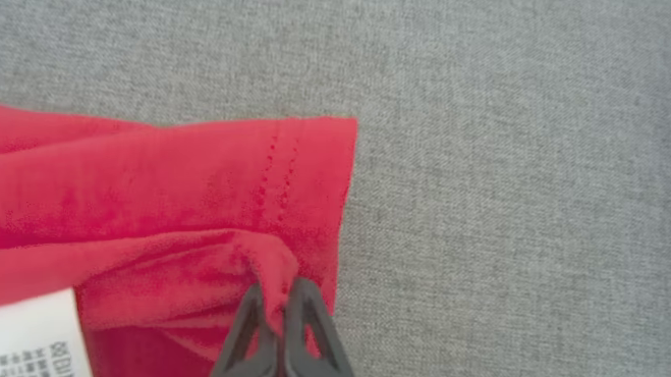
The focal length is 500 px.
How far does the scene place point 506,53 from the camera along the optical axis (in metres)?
0.181

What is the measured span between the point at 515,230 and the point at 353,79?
0.068m

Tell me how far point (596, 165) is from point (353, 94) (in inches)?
3.24

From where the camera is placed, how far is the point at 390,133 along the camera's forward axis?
6.26 inches

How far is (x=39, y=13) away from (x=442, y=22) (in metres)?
0.125

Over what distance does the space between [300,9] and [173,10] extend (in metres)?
0.039

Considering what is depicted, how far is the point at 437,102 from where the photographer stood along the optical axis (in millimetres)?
167

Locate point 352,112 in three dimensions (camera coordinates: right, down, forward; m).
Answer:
(0.005, -0.022, 0.159)

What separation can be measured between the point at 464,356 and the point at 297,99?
0.090 meters

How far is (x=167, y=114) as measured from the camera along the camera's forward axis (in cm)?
14.6

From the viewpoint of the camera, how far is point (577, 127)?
17.5cm

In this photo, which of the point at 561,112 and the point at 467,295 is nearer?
the point at 467,295

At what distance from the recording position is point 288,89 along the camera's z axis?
0.158 metres

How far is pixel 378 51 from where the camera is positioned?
0.170 meters

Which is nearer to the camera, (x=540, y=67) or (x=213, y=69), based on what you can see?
(x=213, y=69)

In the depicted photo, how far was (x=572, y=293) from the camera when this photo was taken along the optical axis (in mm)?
152

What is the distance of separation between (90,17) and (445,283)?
0.427 ft

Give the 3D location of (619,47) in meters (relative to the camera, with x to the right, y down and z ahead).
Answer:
(0.100, -0.049, 0.195)

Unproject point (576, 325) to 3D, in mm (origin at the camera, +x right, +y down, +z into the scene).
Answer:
(72, 41, 149)

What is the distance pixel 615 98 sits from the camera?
7.25 inches
